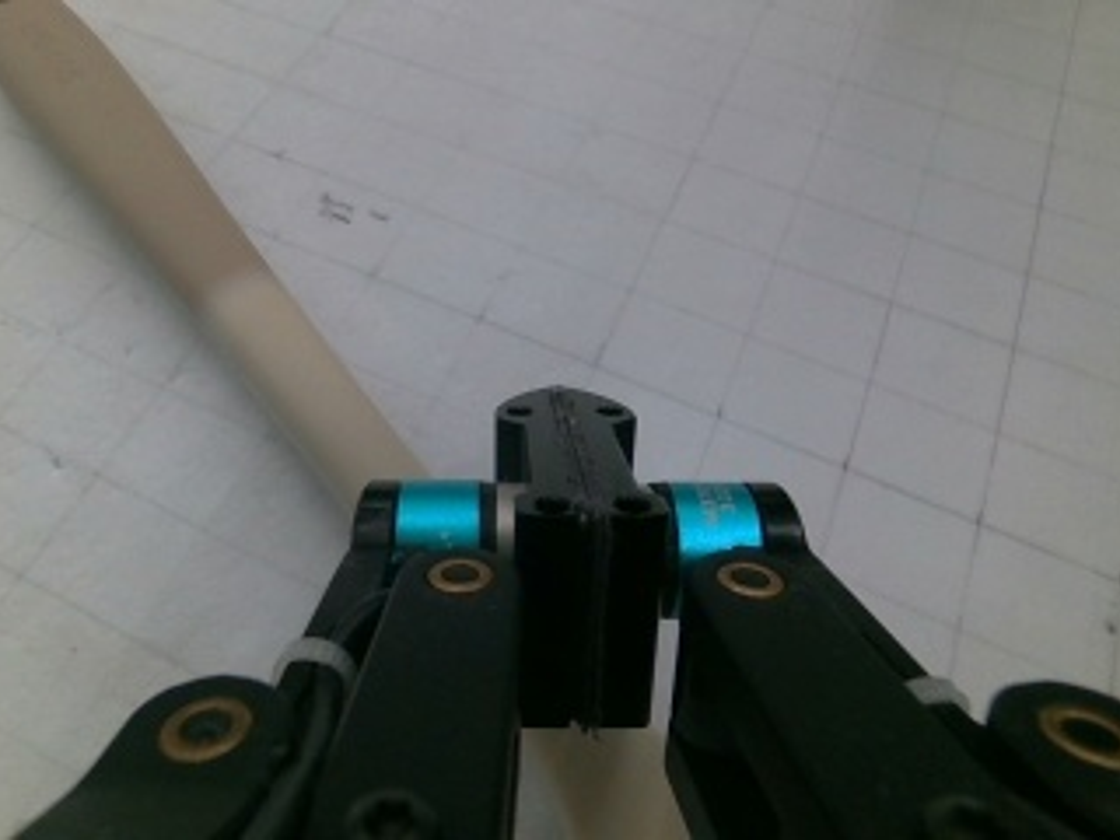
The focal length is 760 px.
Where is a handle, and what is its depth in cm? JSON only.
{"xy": [54, 64], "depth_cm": 16.7}
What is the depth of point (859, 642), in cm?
5.8
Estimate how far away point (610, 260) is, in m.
0.154
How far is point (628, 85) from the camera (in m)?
0.177
